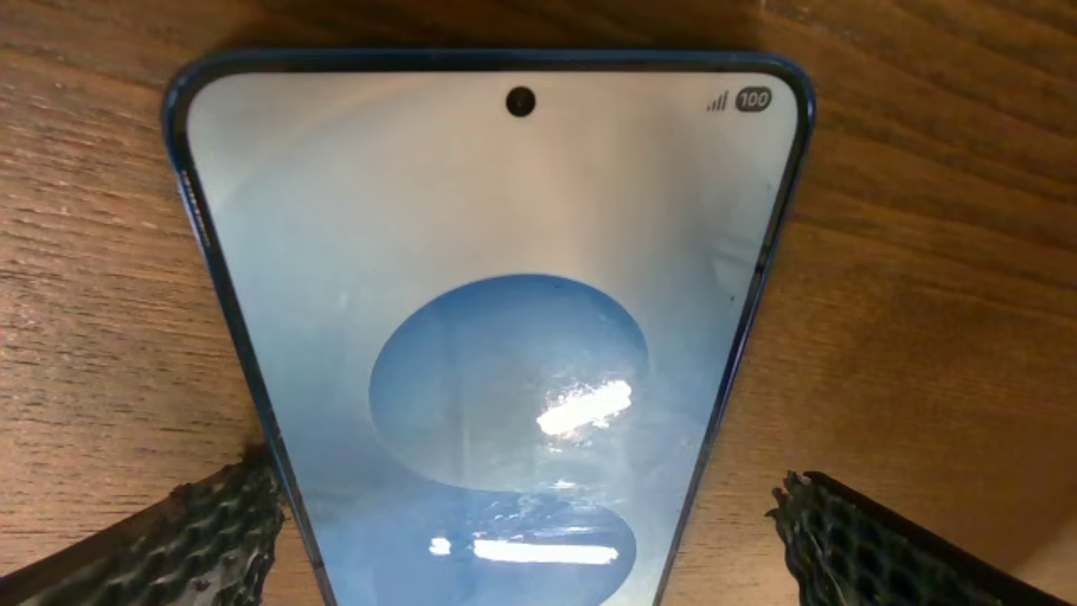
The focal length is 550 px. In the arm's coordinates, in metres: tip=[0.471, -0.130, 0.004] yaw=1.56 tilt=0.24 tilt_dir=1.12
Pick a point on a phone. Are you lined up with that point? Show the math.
Phone: pixel (488, 216)
Where the gripper would land: (526, 463)
Offset right in the picture ≈ -0.005 m
Offset up in the picture ≈ 0.049 m
Picture right, in the arm's axes = (cos(yaw), sin(yaw)) = (cos(1.56), sin(1.56)) = (0.011, 1.000)
Picture up, in the arm's axes = (-sin(yaw), cos(yaw)) = (-1.000, 0.011)
Move = offset right × picture right + offset up × picture up = -0.005 × (0.011, 1.000) + 0.049 × (-1.000, 0.011) = (-0.049, -0.004) m
Goal = tip + move = (0.471, -0.130) + (-0.049, -0.004) = (0.422, -0.134) m
Distance to move = √((-0.049)² + (-0.004)²) = 0.049 m
Lined up (within 0.02 m)? 0.049 ≥ 0.02, so no
